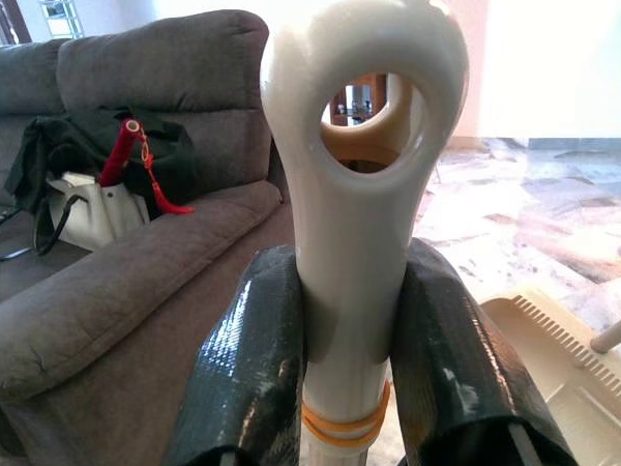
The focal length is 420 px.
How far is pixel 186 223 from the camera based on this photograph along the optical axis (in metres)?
0.863

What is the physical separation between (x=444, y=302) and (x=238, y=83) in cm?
98.0

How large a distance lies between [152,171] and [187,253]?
0.200m

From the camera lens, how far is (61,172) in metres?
0.993

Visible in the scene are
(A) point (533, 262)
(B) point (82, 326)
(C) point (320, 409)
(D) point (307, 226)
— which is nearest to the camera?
(D) point (307, 226)

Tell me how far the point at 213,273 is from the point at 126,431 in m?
0.314

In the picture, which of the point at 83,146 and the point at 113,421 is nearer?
the point at 113,421

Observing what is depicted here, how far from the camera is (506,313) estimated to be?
570mm

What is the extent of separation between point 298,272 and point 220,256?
81.7 centimetres

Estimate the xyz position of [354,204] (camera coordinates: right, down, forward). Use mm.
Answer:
(7, -4, 64)

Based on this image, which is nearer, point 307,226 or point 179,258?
point 307,226

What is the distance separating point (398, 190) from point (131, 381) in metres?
0.753

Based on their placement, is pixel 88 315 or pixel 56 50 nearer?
pixel 88 315

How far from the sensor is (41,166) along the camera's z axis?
98.9 centimetres

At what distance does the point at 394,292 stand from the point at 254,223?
0.885 m

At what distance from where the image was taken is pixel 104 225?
0.940m

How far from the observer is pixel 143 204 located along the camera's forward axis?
37.77 inches

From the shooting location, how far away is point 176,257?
800 millimetres

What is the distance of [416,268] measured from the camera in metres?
0.078

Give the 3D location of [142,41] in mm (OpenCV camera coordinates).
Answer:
(-414, -470, 1044)

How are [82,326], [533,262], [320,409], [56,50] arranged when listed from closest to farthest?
[320,409] → [82,326] → [56,50] → [533,262]

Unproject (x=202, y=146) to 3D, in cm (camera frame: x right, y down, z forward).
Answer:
(-25.1, -20.1, 98.5)

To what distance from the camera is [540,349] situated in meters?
0.545
